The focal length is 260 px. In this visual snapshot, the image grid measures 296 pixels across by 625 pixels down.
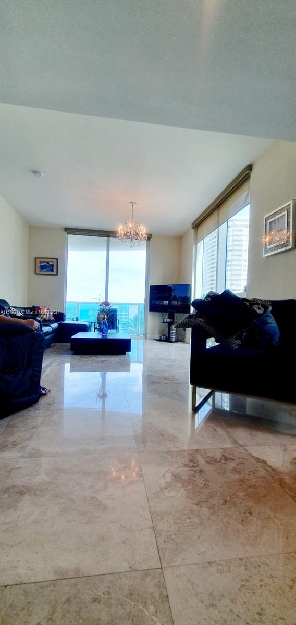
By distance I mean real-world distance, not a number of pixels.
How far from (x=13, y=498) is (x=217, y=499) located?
0.83 meters

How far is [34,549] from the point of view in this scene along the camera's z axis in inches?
33.1

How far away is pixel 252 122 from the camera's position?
79.5 inches

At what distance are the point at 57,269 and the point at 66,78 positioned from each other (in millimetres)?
5343

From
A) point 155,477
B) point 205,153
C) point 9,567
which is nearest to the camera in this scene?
point 9,567

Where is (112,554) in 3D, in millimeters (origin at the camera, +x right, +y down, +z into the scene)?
(-112, 761, 826)

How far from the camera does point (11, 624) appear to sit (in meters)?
0.65

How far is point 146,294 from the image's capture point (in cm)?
714

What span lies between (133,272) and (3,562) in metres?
6.58

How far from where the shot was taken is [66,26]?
1.41m

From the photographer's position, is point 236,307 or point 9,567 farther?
point 236,307

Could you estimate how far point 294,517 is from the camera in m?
1.00

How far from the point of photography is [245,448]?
59.0 inches

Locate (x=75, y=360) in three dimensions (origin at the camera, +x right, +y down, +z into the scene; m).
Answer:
(-1.06, 0.70, 3.88)

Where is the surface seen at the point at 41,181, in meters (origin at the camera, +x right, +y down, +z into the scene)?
(-1.70, -2.09, 4.20)

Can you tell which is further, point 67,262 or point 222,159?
point 67,262

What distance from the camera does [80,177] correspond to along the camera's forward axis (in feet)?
13.1

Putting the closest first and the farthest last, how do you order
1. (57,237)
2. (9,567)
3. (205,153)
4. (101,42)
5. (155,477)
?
(9,567), (155,477), (101,42), (205,153), (57,237)

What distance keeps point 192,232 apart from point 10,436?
5.69 metres

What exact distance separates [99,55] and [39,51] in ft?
1.14

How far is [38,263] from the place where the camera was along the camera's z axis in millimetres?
6645

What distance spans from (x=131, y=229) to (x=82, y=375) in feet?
10.5

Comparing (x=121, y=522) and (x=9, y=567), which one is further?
(x=121, y=522)
